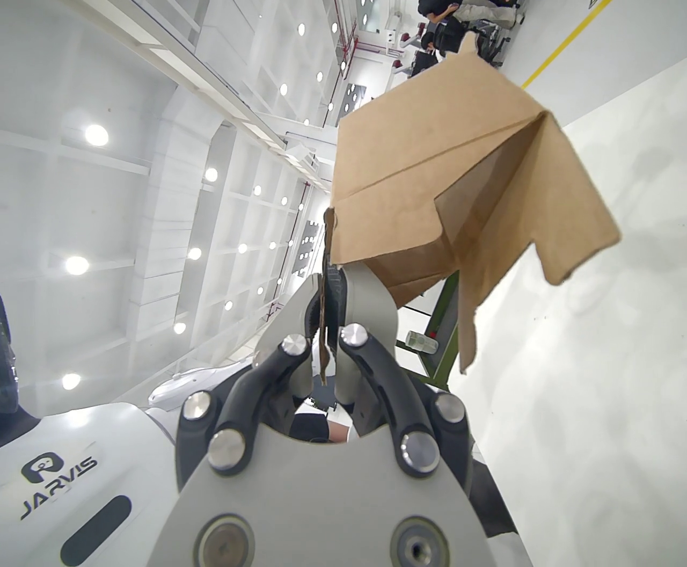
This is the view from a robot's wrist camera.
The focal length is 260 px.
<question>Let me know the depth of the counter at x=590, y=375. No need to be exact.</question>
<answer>The picture puts the counter at x=590, y=375 at a depth of 27 cm.</answer>
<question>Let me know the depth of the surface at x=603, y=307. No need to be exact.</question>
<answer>The picture puts the surface at x=603, y=307 at a depth of 28 cm.</answer>
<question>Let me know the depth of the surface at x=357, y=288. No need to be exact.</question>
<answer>The picture puts the surface at x=357, y=288 at a depth of 10 cm.</answer>
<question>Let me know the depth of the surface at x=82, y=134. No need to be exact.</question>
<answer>The picture puts the surface at x=82, y=134 at a depth of 283 cm.</answer>
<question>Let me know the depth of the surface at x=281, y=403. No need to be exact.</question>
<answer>The picture puts the surface at x=281, y=403 at a depth of 8 cm.</answer>
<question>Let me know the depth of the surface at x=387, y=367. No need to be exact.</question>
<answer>The picture puts the surface at x=387, y=367 at a depth of 8 cm.</answer>
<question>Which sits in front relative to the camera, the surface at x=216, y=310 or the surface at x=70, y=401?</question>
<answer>Measured from the camera, the closer of the surface at x=216, y=310 and the surface at x=70, y=401 is the surface at x=70, y=401.</answer>
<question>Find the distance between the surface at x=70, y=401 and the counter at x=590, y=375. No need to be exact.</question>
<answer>The real-world distance between the surface at x=70, y=401 and the counter at x=590, y=375 is approximately 538 cm.</answer>
